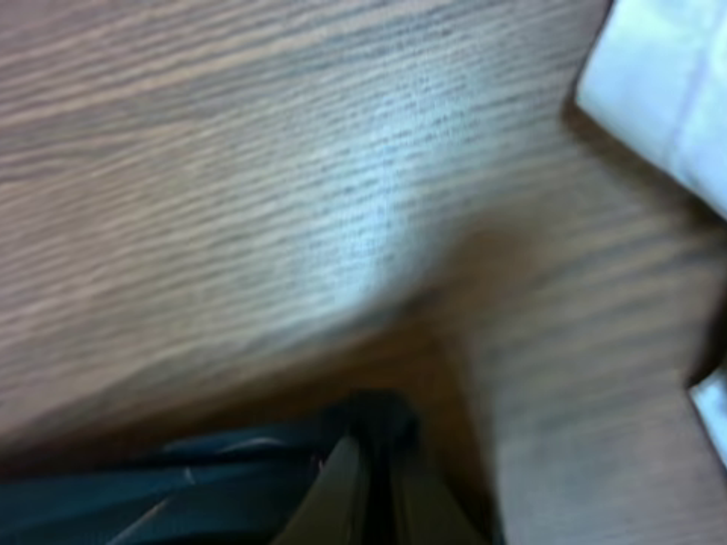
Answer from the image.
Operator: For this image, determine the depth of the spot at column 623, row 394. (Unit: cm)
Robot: I'd say 16.4 centimetres.
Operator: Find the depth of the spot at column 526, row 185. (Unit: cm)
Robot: Roughly 15.9 centimetres from the viewpoint.
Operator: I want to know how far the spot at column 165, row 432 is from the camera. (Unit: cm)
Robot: It's 19.6 centimetres away.
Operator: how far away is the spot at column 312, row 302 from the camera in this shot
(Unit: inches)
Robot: Depth: 7.0 inches.
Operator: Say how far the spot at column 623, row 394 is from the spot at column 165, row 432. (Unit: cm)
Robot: Somewhere around 17.1 centimetres.
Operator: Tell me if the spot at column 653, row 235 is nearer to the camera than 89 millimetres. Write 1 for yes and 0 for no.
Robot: 0
